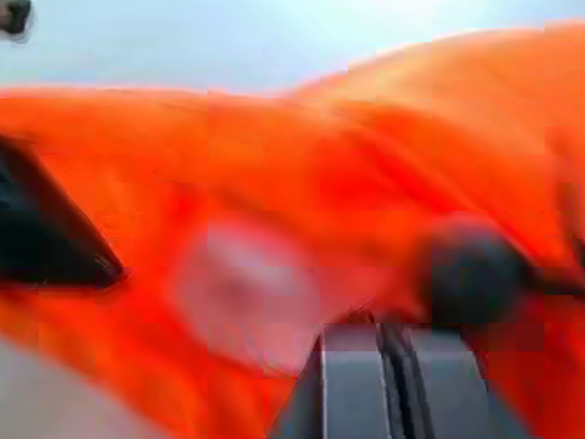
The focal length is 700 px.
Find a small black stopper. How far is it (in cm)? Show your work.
Position in the image: (478, 273)
Endpoints: (476, 225), (476, 329)
Size in pixels = 329 − 225 = 104 px
True size ≈ 1.4 cm
Distance = focal length × true size / size in pixels = 700 × 1.4 / 104 = 9.4 cm
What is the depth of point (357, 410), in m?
0.069
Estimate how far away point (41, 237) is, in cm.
12.9
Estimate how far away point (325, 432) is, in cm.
6.6
